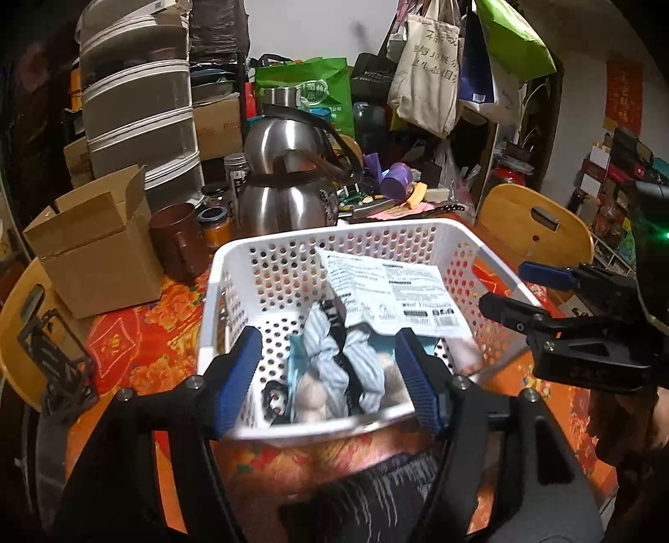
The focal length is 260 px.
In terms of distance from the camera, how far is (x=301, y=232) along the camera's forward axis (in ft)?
0.919

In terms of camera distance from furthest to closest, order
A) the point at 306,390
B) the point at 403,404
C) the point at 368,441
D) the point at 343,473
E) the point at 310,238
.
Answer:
1. the point at 310,238
2. the point at 368,441
3. the point at 343,473
4. the point at 306,390
5. the point at 403,404

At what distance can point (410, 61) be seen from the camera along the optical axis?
546 mm

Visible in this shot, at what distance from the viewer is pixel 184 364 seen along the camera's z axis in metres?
0.276

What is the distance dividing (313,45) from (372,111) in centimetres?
47.3

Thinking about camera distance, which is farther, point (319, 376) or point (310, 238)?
point (310, 238)

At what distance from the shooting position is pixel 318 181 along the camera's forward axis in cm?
35.2

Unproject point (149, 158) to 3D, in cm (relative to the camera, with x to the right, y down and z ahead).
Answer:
(-29.5, -18.0, 33.1)

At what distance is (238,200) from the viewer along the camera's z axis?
1.233 ft

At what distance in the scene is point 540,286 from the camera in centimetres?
38.0

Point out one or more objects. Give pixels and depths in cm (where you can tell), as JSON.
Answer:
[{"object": "flat white printed packet", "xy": [393, 292], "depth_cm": 23.1}, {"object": "white perforated basket", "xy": [267, 247], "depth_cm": 27.6}, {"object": "brown mug", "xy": [175, 242], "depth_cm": 34.0}, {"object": "open cardboard box", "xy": [92, 247]}, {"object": "dark cloth", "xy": [376, 492]}, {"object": "steel kettle", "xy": [289, 188], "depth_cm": 33.8}]

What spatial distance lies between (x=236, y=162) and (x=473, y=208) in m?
0.751

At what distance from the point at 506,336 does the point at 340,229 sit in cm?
22.5

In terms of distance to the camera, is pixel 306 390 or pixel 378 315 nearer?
pixel 306 390

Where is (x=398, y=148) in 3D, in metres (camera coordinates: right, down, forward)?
(0.301, -0.492, 0.974)

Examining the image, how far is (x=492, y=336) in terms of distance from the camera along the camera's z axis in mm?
245

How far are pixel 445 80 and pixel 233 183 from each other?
0.649m

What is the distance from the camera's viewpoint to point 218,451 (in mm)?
197
